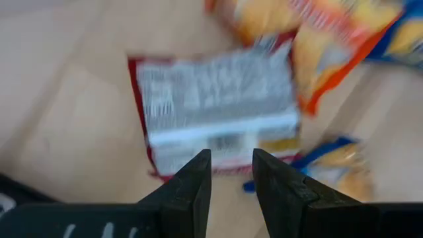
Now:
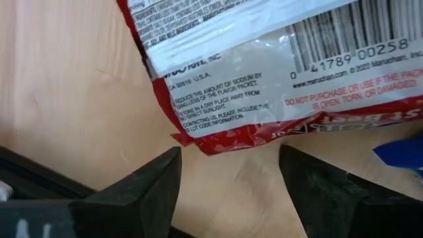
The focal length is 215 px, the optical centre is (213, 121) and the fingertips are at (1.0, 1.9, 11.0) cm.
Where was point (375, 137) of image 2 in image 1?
[234, 180]
